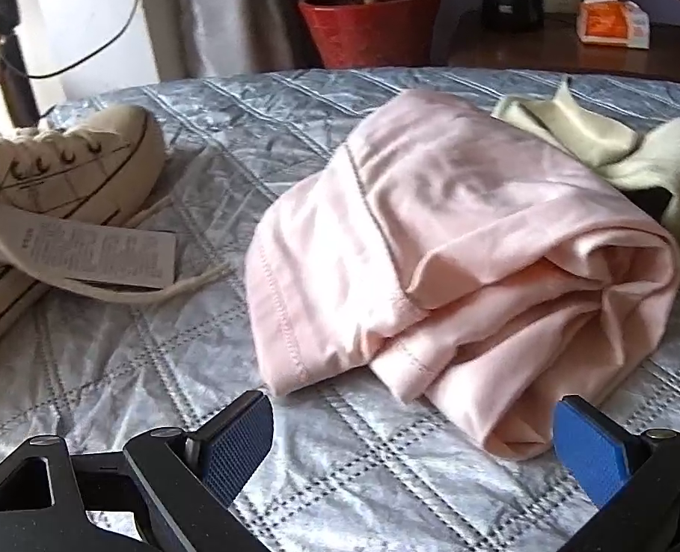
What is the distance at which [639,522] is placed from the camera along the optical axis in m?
0.066

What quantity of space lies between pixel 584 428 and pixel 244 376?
134mm

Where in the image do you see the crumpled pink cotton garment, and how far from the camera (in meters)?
[456, 259], 0.182 meters

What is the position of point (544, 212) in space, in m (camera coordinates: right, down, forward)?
(0.067, -0.021, 0.176)

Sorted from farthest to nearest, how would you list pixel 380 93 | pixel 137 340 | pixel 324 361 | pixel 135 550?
pixel 380 93
pixel 137 340
pixel 324 361
pixel 135 550

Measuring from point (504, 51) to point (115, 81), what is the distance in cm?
71.7

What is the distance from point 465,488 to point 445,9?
1.152 meters

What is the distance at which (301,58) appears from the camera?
1.017 metres

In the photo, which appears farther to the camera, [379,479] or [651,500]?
[379,479]

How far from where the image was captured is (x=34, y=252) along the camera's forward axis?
0.794 ft

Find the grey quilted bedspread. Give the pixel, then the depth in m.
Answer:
(119, 342), 0.235 m

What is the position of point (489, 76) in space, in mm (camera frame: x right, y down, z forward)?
(115, -159, 413)

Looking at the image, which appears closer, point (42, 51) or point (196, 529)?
point (196, 529)

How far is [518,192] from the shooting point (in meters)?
0.198

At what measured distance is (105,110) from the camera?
34.3cm

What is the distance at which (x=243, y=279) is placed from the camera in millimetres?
259

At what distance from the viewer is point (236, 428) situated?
11.8 cm

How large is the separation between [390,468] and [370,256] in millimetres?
73

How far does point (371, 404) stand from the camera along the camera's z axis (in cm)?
19.3
